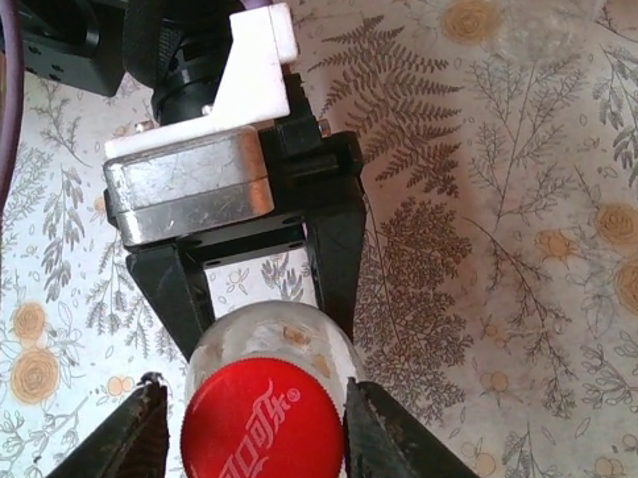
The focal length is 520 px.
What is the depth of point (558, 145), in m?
0.33
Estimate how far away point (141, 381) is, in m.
0.34
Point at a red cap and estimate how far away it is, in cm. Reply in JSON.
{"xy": [261, 436], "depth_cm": 8.8}
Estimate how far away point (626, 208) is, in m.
0.31
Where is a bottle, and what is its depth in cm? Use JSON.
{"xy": [270, 369], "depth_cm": 9.1}
